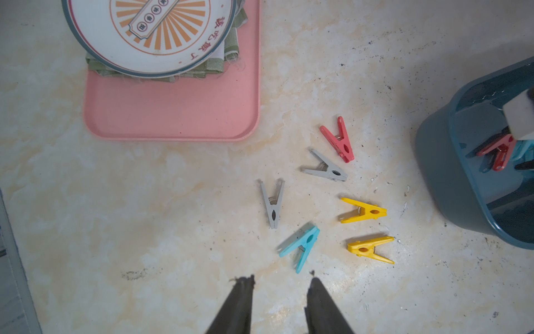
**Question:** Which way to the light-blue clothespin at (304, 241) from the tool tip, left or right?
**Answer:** right

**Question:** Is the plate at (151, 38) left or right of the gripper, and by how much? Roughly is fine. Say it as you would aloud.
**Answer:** left by six inches

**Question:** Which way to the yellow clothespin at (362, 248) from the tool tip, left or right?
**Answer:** right

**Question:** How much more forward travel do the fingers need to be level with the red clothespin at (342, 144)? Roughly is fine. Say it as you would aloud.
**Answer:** six inches

